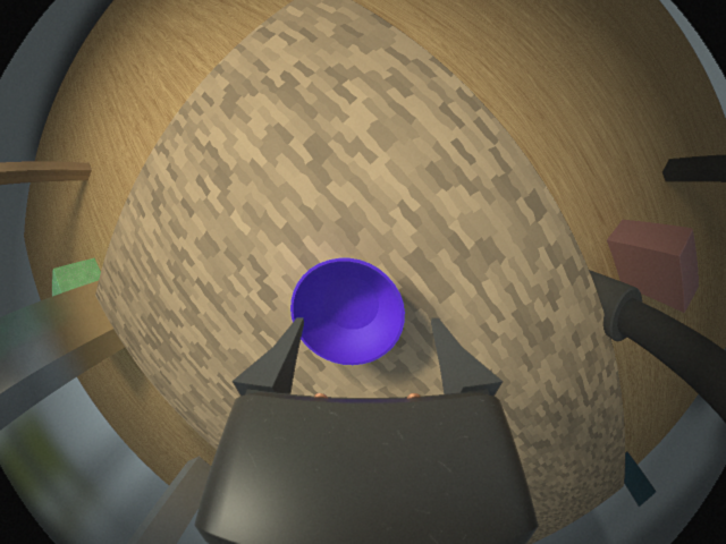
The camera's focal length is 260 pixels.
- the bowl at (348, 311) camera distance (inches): 11.4
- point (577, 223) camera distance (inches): 34.0
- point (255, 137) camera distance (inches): 10.2
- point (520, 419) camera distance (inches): 12.2
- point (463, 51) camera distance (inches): 29.7
